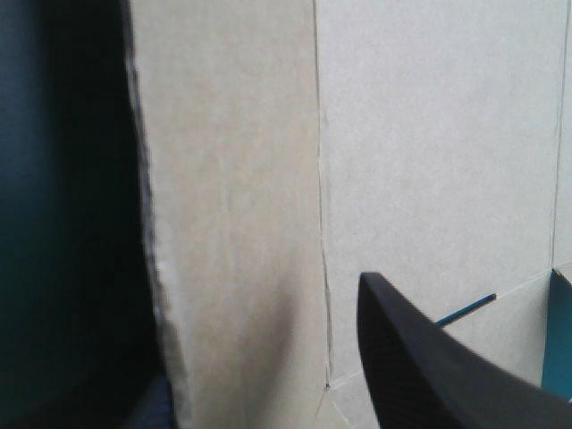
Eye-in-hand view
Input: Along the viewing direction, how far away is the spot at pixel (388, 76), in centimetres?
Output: 17.9 centimetres
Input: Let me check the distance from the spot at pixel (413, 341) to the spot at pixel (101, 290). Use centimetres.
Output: 8.6 centimetres
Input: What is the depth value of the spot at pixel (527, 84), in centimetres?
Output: 23.7 centimetres
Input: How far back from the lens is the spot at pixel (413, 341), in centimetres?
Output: 8.2 centimetres
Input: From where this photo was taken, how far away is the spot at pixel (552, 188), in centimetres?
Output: 26.6 centimetres
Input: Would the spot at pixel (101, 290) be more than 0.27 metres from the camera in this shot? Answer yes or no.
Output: no
